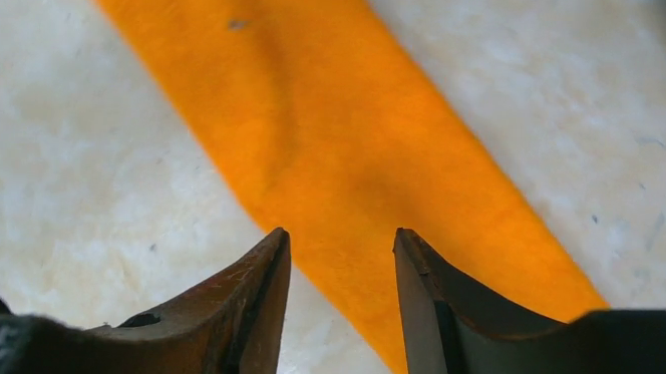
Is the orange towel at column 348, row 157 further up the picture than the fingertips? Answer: Yes.
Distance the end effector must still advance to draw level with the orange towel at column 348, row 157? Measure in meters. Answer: 0.085m.
